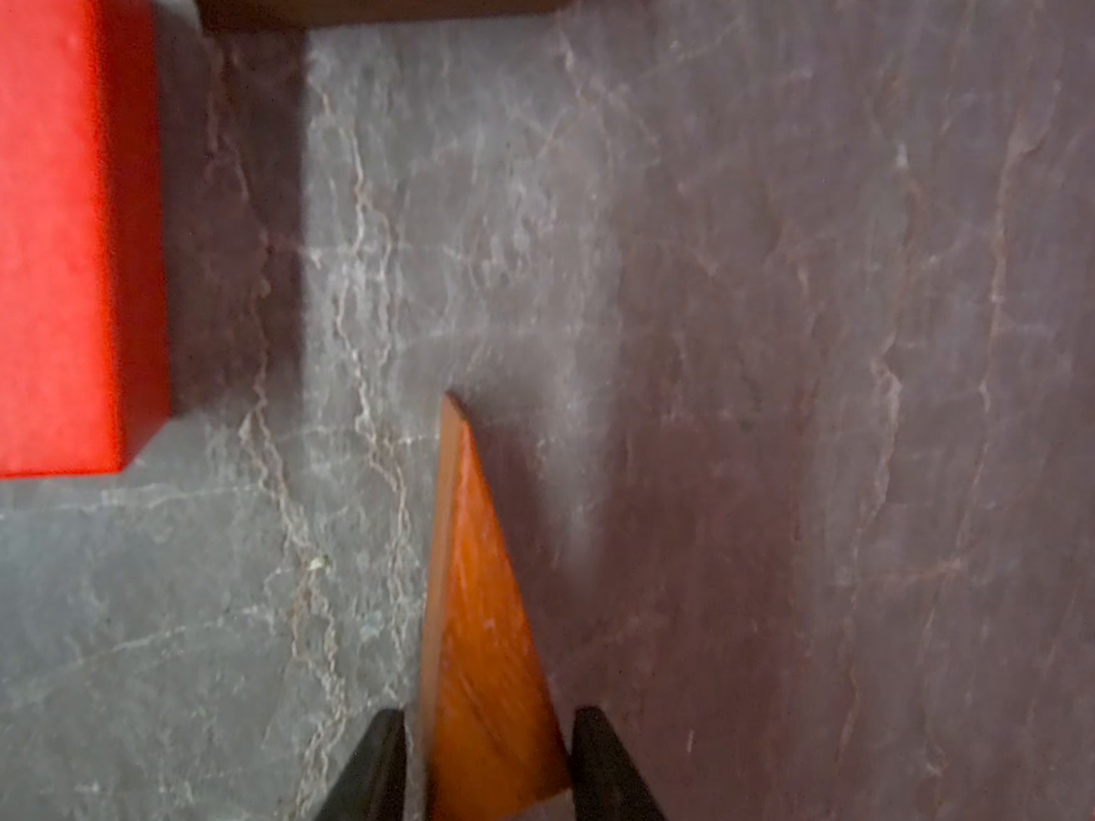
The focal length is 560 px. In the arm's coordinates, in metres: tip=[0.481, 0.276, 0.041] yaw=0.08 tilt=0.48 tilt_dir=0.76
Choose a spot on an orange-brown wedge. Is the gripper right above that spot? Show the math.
Orange-brown wedge: pixel (491, 729)
Spot straight below the gripper: (476, 735)
Offset right in the image ≈ -0.003 m
Offset up in the image ≈ 0.009 m
Image right, in the arm's axes = (cos(yaw), sin(yaw)) = (cos(0.08), sin(0.08)) = (0.997, 0.080)
Image up, in the arm's axes = (-sin(yaw), cos(yaw)) = (-0.080, 0.997)
Move = offset right · image right + offset up · image up = -0.003 · (0.997, 0.080) + 0.009 · (-0.080, 0.997) = (-0.004, 0.009) m
Goal = tip + move = (0.481, 0.276) + (-0.004, 0.009) = (0.477, 0.285) m
Distance to move = √((-0.004)² + 0.009²) = 0.010 m
Lined up (within 0.02 m)? 0.010 < 0.02, so yes
